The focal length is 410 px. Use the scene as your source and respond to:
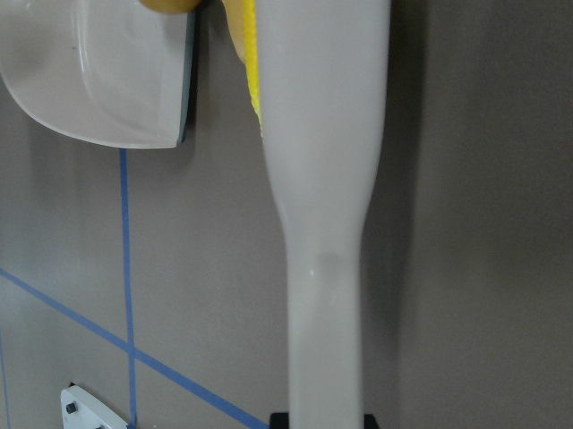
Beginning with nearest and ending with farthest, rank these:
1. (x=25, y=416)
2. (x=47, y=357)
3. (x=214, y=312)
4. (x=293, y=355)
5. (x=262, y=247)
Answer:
(x=293, y=355) → (x=262, y=247) → (x=214, y=312) → (x=47, y=357) → (x=25, y=416)

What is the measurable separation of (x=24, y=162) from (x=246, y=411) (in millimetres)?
412

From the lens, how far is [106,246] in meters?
0.387

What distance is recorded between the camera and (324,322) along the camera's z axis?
121mm

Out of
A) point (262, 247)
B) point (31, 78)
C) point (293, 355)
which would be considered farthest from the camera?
point (31, 78)

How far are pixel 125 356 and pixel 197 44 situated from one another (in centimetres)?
28.5

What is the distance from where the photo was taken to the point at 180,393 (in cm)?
33.3

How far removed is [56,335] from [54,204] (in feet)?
0.529

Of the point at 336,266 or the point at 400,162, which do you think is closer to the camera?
the point at 336,266

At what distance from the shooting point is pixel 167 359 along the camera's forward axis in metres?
0.339

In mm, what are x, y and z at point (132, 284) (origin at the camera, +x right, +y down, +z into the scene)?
(-135, 63, 362)

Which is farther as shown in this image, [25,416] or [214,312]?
[25,416]

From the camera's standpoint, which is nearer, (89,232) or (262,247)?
(262,247)

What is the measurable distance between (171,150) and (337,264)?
0.708ft

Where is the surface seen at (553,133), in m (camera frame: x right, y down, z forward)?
(0.098, -0.029, 0.152)

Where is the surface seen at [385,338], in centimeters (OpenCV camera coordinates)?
(4.9, 6.3, 20.7)

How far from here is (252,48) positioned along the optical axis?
159 millimetres

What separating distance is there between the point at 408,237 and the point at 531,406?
3.30 inches

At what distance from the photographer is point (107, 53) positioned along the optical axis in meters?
0.323

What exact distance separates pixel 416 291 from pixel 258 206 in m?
0.107

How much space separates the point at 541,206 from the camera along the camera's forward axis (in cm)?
15.8

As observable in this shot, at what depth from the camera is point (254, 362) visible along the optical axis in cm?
27.1

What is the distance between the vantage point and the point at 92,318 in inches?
16.64
